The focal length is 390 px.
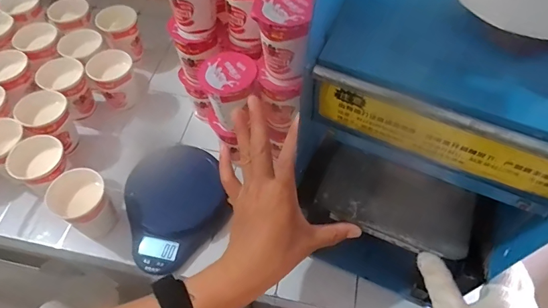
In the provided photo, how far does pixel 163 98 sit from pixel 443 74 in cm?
50.1

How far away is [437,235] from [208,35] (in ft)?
1.182

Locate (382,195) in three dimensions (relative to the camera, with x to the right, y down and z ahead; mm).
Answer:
(118, 45, 422)

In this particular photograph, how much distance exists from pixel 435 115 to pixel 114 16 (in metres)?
0.614

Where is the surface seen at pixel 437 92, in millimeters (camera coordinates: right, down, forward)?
(112, -42, 267)

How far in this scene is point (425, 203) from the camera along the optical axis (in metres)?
0.416

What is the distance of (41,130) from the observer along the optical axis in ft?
1.752

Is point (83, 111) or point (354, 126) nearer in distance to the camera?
point (354, 126)

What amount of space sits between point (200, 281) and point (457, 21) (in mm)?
298

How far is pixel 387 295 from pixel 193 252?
0.830ft

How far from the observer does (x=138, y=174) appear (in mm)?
544

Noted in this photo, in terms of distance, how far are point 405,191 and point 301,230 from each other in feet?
0.423

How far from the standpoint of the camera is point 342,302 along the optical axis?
56.9cm

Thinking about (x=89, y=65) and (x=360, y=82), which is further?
(x=89, y=65)

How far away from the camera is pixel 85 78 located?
0.594 meters

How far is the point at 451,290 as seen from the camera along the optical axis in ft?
1.217

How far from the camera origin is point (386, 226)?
40.2 cm

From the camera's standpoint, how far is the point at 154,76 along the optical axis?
71.3 centimetres

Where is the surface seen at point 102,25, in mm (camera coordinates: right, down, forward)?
(-297, -222, 676)

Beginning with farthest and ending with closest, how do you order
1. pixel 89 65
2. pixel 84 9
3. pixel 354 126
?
pixel 84 9 > pixel 89 65 > pixel 354 126

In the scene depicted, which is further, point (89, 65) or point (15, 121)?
point (89, 65)

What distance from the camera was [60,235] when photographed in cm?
53.2

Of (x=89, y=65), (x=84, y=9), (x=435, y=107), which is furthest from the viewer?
(x=84, y=9)
